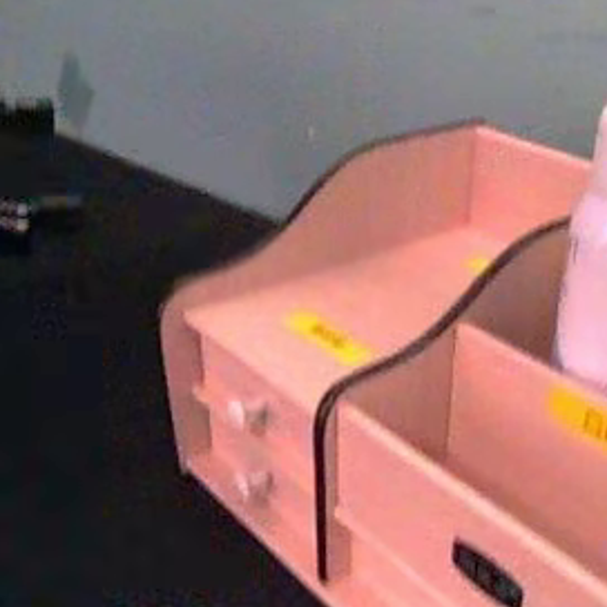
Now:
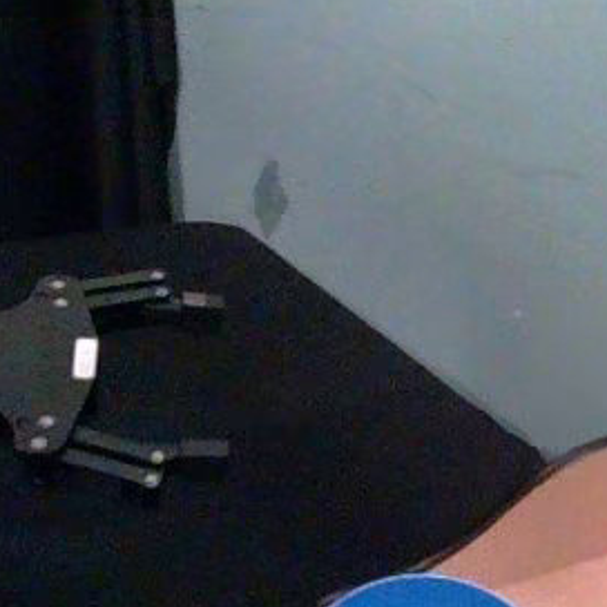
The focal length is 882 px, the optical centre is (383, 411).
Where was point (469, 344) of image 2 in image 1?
[277, 174]
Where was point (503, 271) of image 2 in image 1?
[292, 97]
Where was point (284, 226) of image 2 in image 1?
[93, 117]
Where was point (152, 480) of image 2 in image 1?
[22, 228]
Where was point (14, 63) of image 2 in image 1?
out of view
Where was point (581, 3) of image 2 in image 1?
out of view
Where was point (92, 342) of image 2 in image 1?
out of view
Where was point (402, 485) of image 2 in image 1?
hidden
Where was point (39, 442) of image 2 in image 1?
out of view
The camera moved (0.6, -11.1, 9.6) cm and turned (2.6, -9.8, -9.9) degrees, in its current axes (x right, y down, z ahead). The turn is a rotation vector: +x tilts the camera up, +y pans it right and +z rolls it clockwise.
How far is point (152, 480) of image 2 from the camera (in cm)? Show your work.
In image 1: (22, 228)
Lens distortion: small
With the camera's turn undone = (22, 228) rotated by (-2.6, 9.8, 9.9) degrees = (221, 234)
Disparity in y = 234 - 480 = -246 px
Pixels from centre = 234 - 411 = -177 px
Depth = (focal length * move down - pixels from centre * move ahead) / disparity = (882 * (-11.1) - (-177) * 9.6) / (-246) = (-9790.2 - (-1699.2)) / (-246) = -8091 / (-246) = 32.9 cm
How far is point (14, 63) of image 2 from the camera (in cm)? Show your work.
In image 1: out of view, so can't triangulate
Depth ~ 84.2 cm
